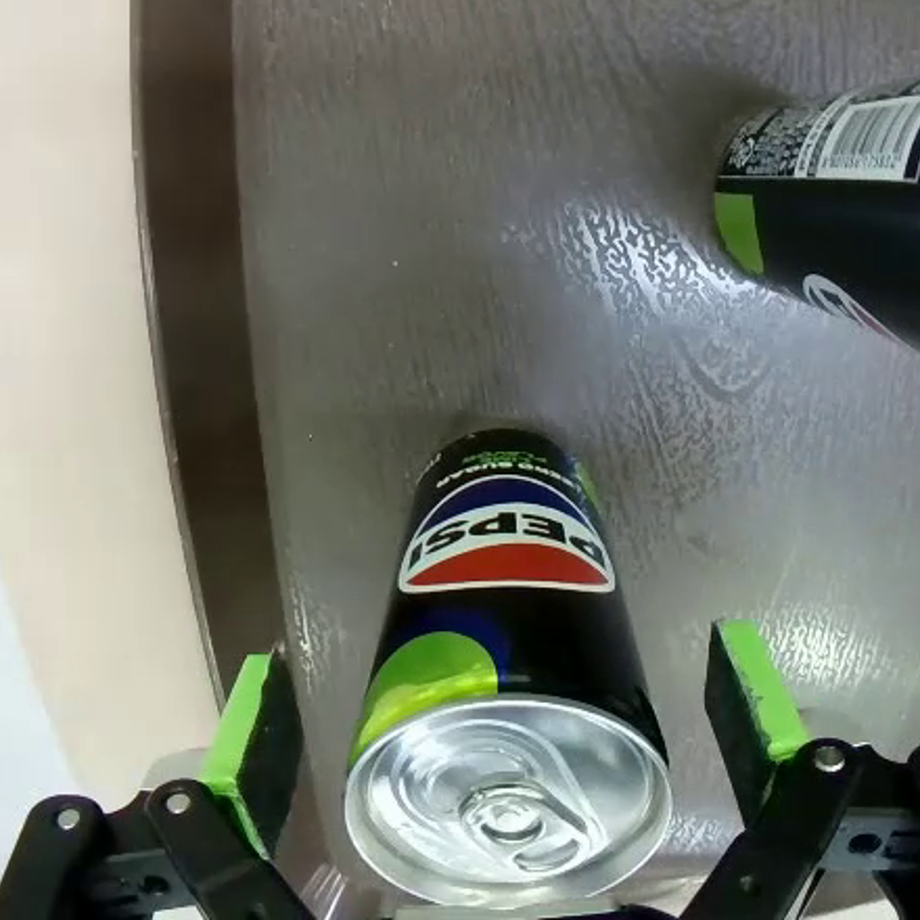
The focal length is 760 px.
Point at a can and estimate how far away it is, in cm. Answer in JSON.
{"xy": [509, 764], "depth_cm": 10.6}
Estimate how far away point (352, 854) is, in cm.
27.2
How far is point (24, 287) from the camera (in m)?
0.20
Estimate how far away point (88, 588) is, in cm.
23.5
